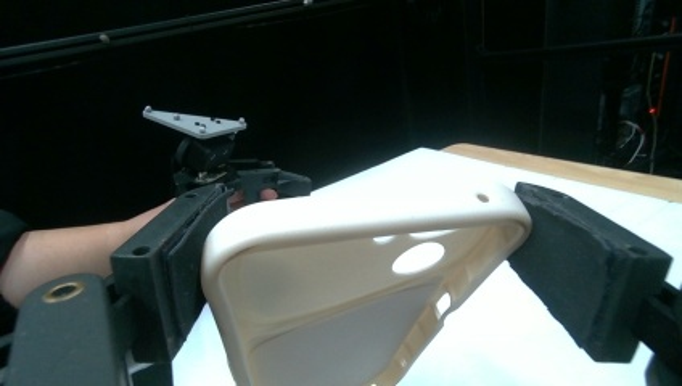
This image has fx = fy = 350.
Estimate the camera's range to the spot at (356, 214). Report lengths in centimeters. 7.6 cm
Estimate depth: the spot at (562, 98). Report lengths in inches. 53.9 in
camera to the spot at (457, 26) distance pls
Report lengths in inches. 56.6 in
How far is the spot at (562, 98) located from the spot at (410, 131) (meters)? 0.602 m
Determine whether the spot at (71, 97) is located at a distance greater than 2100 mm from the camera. no
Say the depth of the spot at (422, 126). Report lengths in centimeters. 161.8 cm
